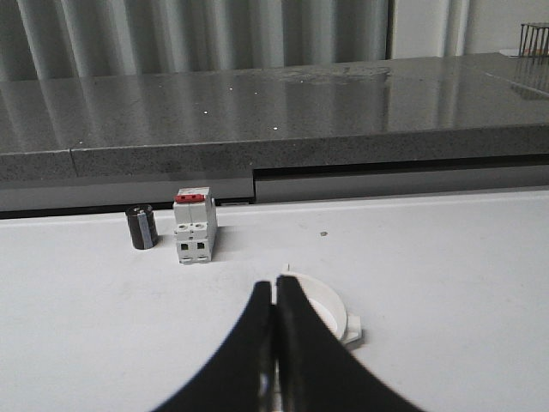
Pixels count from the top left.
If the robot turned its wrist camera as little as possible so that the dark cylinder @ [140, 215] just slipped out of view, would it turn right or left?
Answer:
Right.
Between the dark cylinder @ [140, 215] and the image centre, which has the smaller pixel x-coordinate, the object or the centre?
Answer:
The object.
